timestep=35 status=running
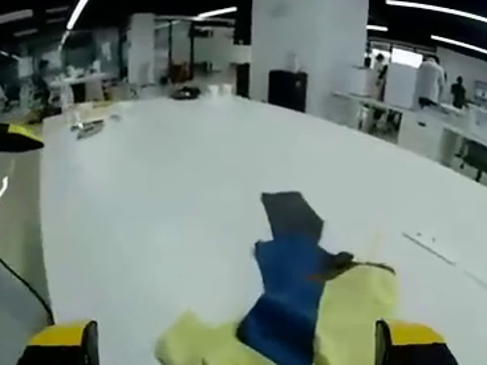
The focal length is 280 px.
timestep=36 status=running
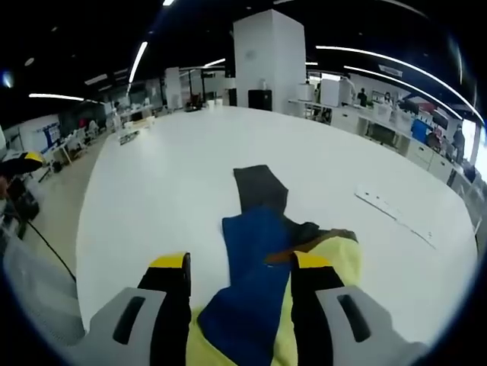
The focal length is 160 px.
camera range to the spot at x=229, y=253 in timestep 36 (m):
0.212
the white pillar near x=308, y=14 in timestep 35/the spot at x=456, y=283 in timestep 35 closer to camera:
spot at x=456, y=283 in timestep 35
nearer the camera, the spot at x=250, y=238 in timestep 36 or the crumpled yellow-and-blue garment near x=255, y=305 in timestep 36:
crumpled yellow-and-blue garment near x=255, y=305 in timestep 36
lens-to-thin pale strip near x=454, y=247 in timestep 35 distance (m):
0.433
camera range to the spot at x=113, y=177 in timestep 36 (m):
0.416
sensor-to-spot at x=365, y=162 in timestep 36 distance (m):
0.432
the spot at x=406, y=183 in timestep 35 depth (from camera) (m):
0.685
